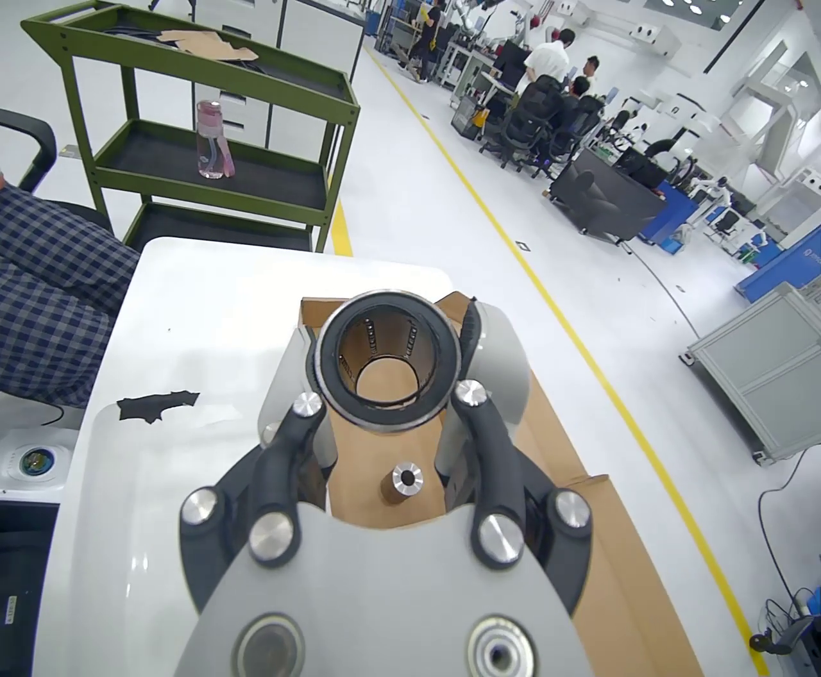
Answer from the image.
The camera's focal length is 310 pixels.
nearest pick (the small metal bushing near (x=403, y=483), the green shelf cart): small metal bushing
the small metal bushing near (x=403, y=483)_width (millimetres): 36
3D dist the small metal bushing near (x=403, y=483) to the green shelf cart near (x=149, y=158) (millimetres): 1144
